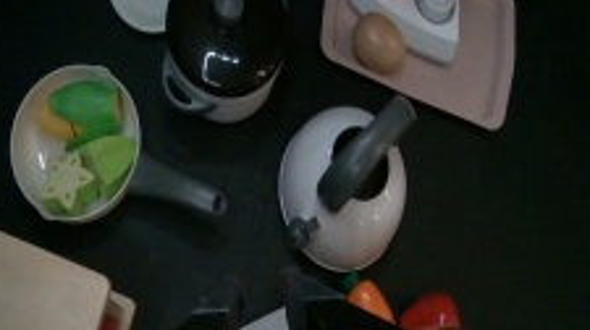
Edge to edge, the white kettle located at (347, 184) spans 11 centimeters.
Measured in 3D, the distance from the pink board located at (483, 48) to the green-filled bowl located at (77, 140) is 44 centimeters.
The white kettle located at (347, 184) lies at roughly 30 centimeters from the camera.
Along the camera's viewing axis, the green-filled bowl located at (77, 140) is 37 centimeters out.
